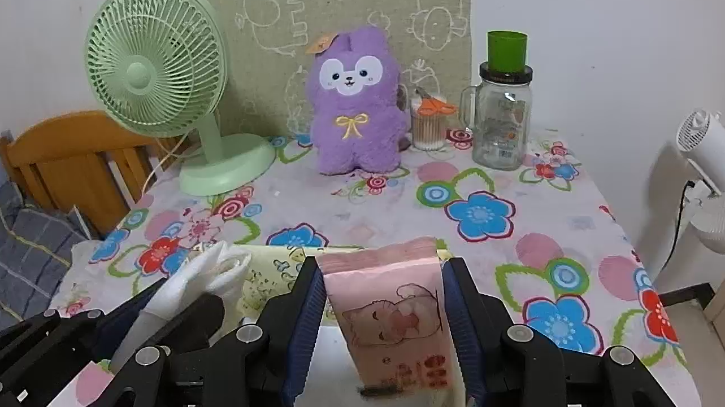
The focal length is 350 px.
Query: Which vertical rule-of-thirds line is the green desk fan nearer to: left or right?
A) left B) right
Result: A
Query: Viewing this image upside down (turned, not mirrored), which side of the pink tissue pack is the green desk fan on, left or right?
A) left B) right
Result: B
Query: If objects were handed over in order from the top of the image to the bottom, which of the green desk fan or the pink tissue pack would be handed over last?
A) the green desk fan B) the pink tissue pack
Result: B
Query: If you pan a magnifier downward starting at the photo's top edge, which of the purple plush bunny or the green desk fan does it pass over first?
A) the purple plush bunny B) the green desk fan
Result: B
